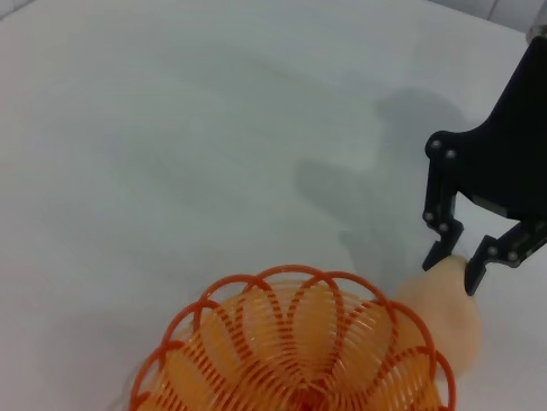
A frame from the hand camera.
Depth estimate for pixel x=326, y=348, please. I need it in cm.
Pixel x=326, y=348 sits about 39.9 cm away.
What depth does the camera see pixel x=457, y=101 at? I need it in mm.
I'd say 708 mm.
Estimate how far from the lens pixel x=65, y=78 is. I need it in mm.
It's about 576 mm away.
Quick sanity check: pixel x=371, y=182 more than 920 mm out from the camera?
No.
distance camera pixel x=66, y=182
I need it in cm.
About 48.0 cm from the camera.
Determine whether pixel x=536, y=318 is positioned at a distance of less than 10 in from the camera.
No.
